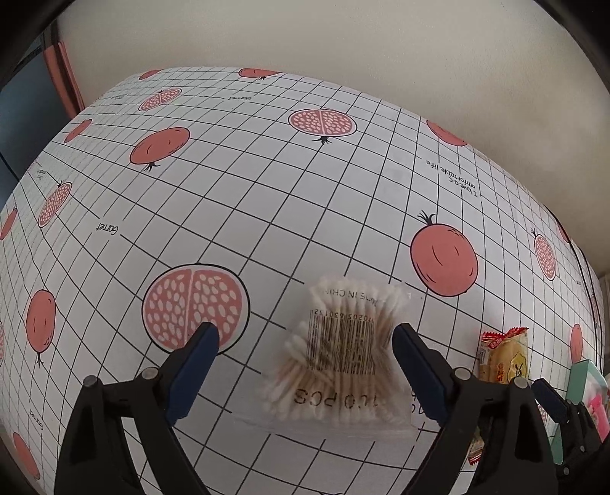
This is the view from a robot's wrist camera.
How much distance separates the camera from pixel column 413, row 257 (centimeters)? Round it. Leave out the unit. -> 15
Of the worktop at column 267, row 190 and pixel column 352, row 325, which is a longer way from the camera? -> worktop at column 267, row 190
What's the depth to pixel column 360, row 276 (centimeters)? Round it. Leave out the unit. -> 14
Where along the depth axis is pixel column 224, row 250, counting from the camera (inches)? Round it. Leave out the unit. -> 6
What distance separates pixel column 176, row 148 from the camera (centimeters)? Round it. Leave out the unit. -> 18
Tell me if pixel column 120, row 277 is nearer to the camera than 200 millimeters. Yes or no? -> yes
